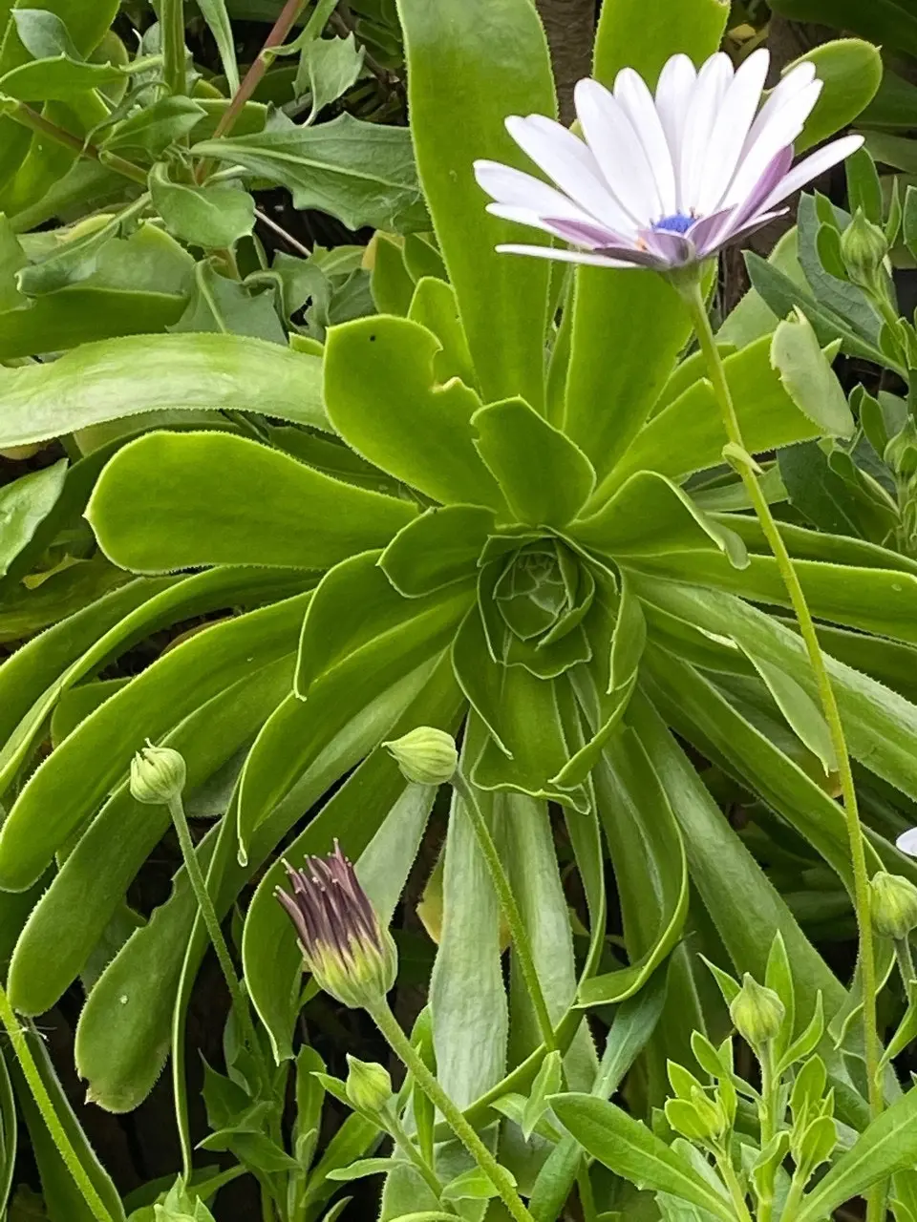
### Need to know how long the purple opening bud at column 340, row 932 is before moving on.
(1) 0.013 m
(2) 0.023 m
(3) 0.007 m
(2) 0.023 m

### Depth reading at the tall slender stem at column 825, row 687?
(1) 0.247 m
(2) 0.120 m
(1) 0.247 m

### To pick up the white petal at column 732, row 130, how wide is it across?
0.005 m

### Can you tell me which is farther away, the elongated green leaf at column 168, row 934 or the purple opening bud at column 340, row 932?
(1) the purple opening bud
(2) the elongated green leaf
(2) the elongated green leaf

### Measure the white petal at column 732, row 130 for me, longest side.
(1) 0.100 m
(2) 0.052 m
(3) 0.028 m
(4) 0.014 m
(3) 0.028 m

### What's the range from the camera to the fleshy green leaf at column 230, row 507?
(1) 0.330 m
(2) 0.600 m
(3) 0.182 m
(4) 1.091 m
(1) 0.330 m

